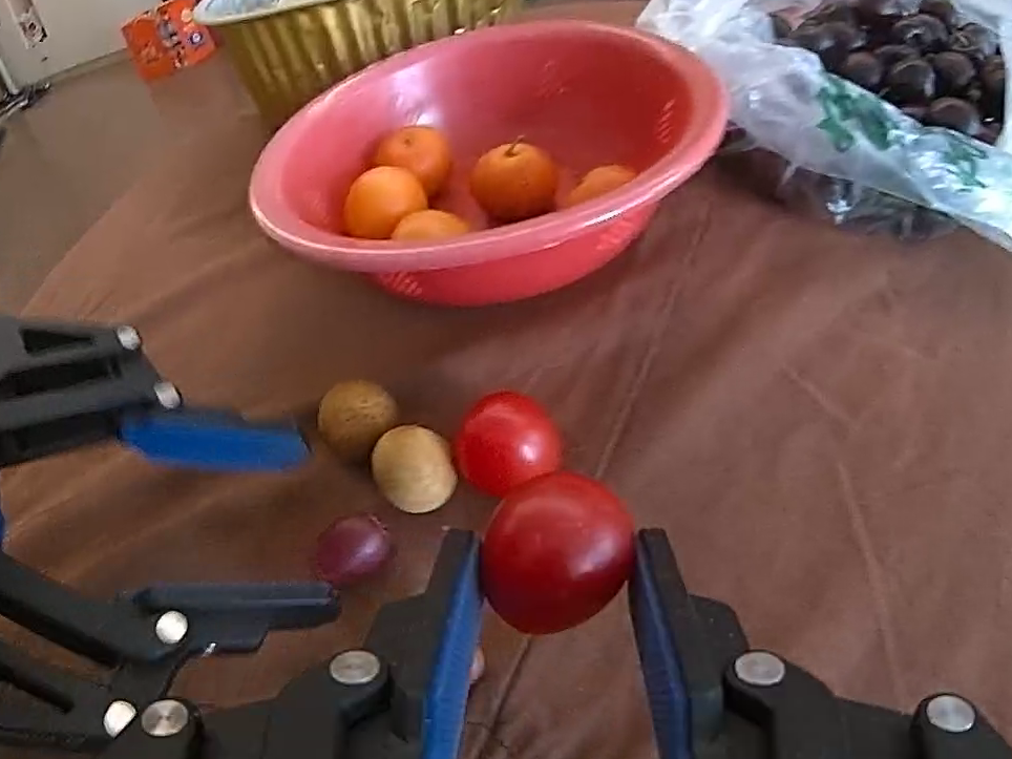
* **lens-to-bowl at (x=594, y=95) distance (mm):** 291
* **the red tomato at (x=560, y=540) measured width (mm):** 31
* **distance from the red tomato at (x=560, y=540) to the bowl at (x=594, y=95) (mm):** 249
